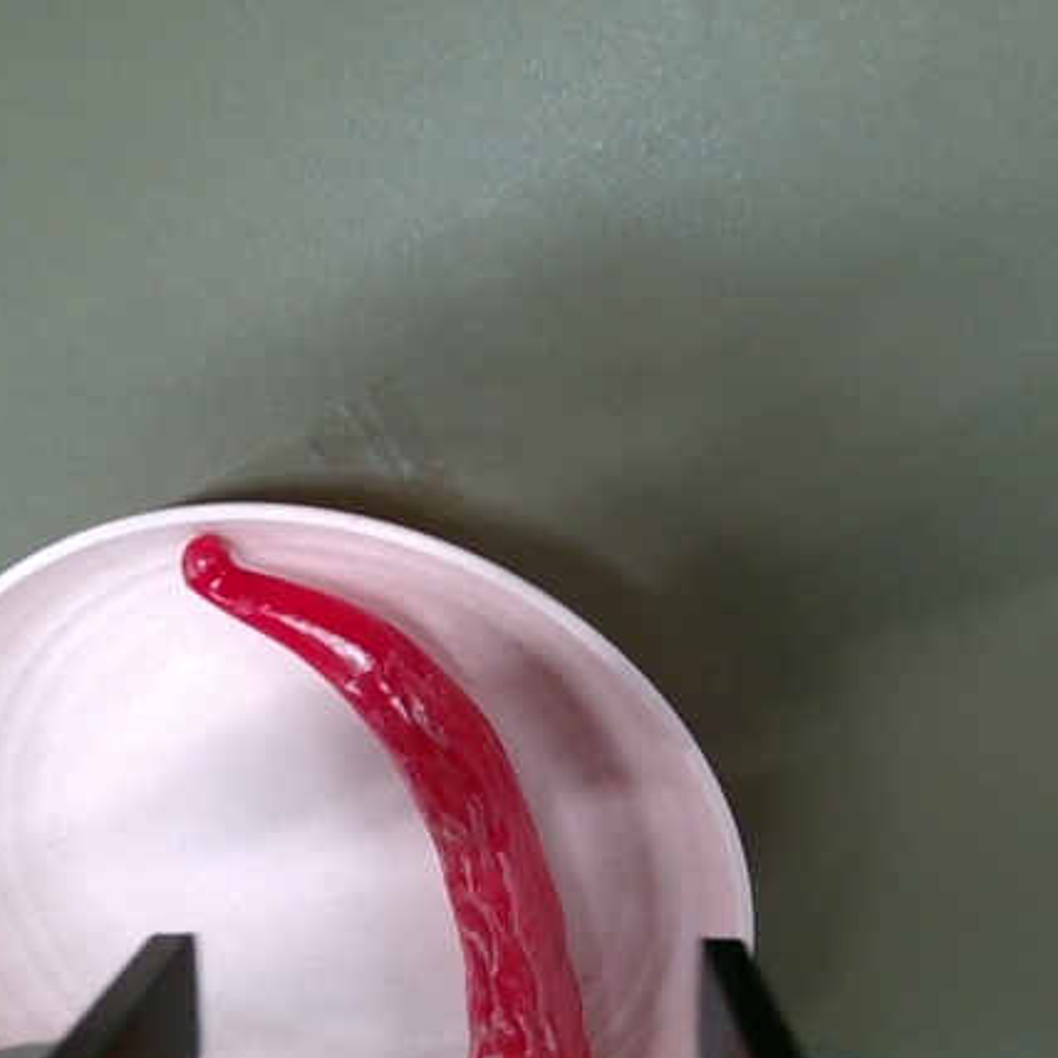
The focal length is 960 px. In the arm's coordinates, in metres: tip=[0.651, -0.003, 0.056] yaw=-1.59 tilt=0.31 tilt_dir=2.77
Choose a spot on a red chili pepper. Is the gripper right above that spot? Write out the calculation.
Red chili pepper: at (529, 1027)
Where the gripper would land: (478, 845)
Offset right in the picture ≈ 0.011 m
Offset up in the picture ≈ -0.046 m
Picture right, in the arm's axes = (cos(yaw), sin(yaw)) = (cos(-1.59), sin(-1.59)) = (-0.019, -1.000)
Picture up, in the arm's axes = (-sin(yaw), cos(yaw)) = (1.000, -0.019)
Move = offset right · picture right + offset up · picture up = 0.011 · (-0.019, -1.000) + (-0.046) · (1.000, -0.019) = (-0.046, -0.010) m
Goal = tip + move = (0.651, -0.003) + (-0.046, -0.010) = (0.605, -0.013) m
Distance to move = √((-0.046)² + (-0.010)²) = 0.047 m
Lined up (within 0.02 m)? 0.047 ≥ 0.02, so no
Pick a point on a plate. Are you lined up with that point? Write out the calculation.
Plate: at (110, 769)
Where the gripper would land: (478, 845)
Offset right in the picture ≈ -0.091 m
Offset up in the picture ≈ 0.000 m
Picture right, in the arm's axes = (cos(yaw), sin(yaw)) = (cos(-1.59), sin(-1.59)) = (-0.019, -1.000)
Picture up, in the arm's axes = (-sin(yaw), cos(yaw)) = (1.000, -0.019)
Move = offset right · picture right + offset up · picture up = -0.091 · (-0.019, -1.000) + 0.000 · (1.000, -0.019) = (0.002, 0.091) m
Goal = tip + move = (0.651, -0.003) + (0.002, 0.091) = (0.653, 0.088) m
Distance to move = √(0.002² + 0.091²) = 0.091 m
Lined up (within 0.02 m)? 0.091 ≥ 0.02, so no
